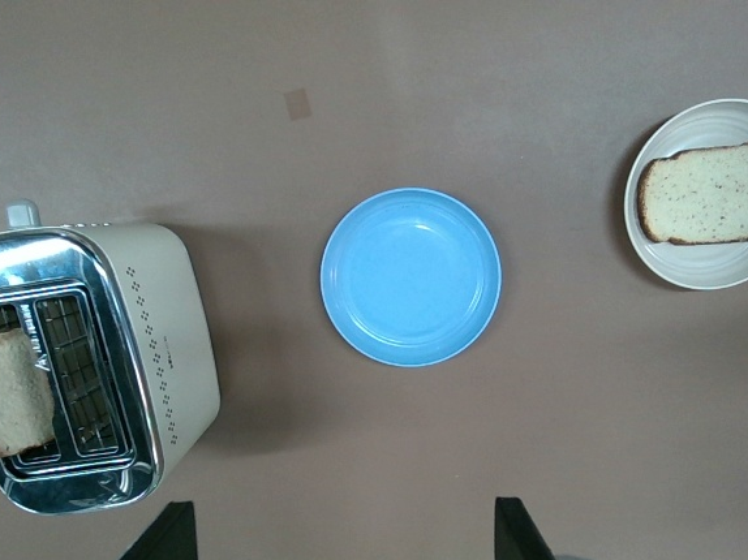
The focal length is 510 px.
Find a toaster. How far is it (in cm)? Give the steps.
Location: (103, 296)
Endpoints: (58, 227), (124, 503)
Apparent span = √((124 − 58)² + (503 − 227)²) = 284 px
True span ≈ 24.3 cm
Depth = focal length × true span / apparent span = 510 × 24.3 / 284 = 43.6 cm
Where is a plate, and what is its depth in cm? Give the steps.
Location: (719, 123)
Endpoints: (708, 102), (708, 288)
Apparent span = 288 − 102 = 186 px
True span ≈ 19.7 cm
Depth = focal length × true span / apparent span = 510 × 19.7 / 186 = 54.0 cm
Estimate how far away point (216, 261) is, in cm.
58.0
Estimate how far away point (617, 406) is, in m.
0.61
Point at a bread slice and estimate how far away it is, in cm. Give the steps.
Location: (699, 196)
Endpoints: (701, 149), (709, 242)
Apparent span = √((709 − 701)² + (242 − 149)²) = 93 px
True span ≈ 10.0 cm
Depth = focal length × true span / apparent span = 510 × 10.0 / 93 = 54.8 cm
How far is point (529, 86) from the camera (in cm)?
53.8
